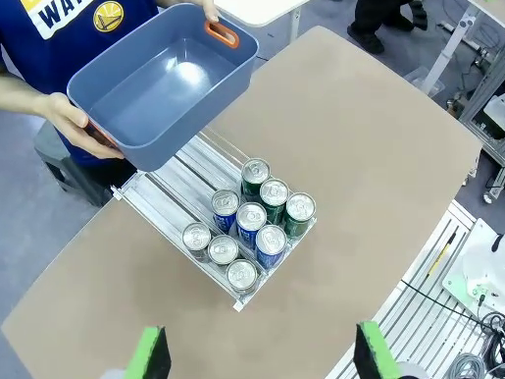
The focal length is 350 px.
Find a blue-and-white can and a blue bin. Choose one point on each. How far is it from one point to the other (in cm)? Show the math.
Blue-and-white can: at (251, 215), depth ≈ 59.7 cm
Blue bin: at (170, 76), depth ≈ 59.4 cm
Difference across the image ≈ 29.6 cm
Depth difference = 59.7 − 59.4 = 0.3 cm
Straight-line distance = √(difference across the image² + depth difference²) = √(29.6² + 0.3²) = 29.6 cm
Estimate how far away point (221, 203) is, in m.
0.60
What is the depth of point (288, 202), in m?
0.60
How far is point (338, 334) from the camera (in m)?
0.68
